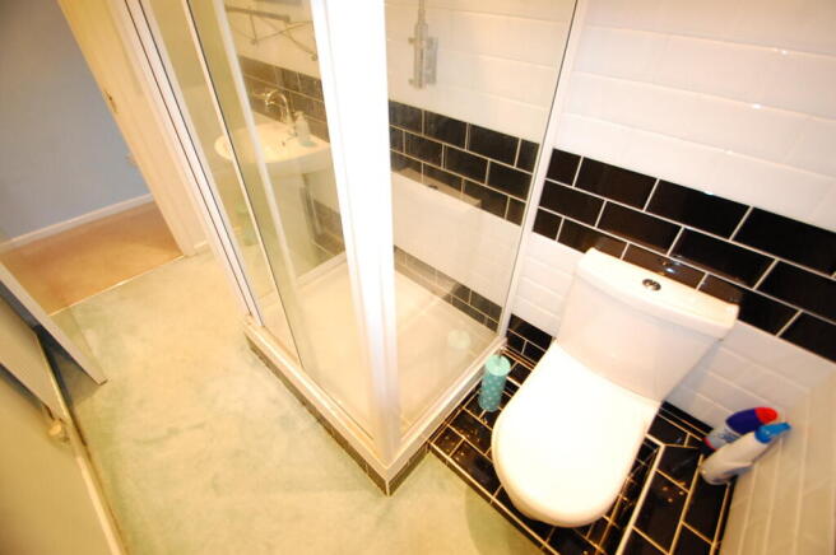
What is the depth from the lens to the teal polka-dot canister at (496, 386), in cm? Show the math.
Opposite edges: (500, 354), (487, 412)
Actual size across the view ≈ 23.3 cm
Size in pixels = √((500 - 487)² + (412 - 354)²) = 59 px
Focal length ≈ 350 px
Distance = focal length × actual size / size in pixels = 350 × 23.3 / 59 = 138.2 cm
